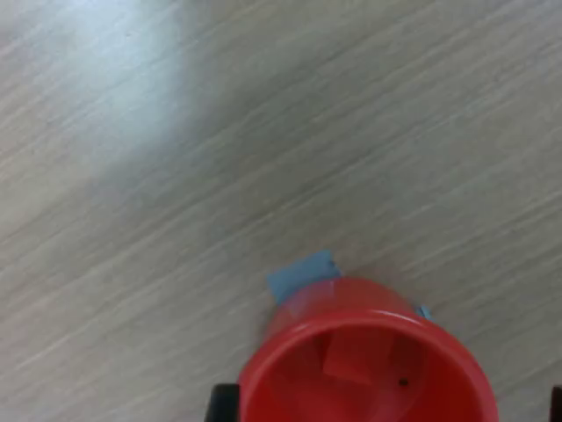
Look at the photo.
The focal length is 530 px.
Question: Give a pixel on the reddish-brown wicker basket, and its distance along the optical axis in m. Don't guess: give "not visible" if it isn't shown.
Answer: not visible

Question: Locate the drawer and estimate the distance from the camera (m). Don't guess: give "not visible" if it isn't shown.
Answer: not visible

